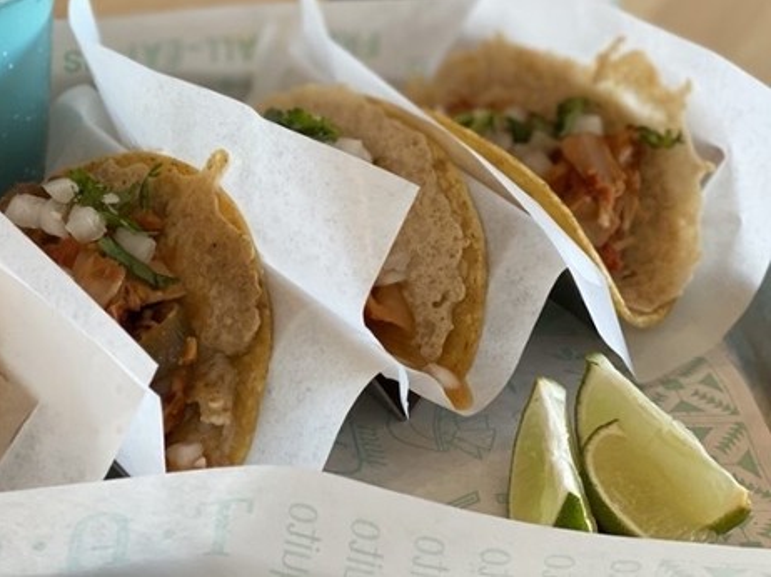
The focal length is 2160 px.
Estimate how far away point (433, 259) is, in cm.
51.6
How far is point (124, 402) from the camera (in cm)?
44.7
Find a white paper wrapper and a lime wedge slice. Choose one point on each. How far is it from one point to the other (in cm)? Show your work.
White paper wrapper: at (272, 217), depth ≈ 49.8 cm
Lime wedge slice: at (648, 466), depth ≈ 47.6 cm
Difference across the image ≈ 9.8 cm
Depth difference = 49.8 - 47.6 = 2.2 cm
Straight-line distance = √(difference across the image² + depth difference²) = √(9.8² + 2.2²) = 10.0 cm
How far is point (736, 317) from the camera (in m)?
0.534
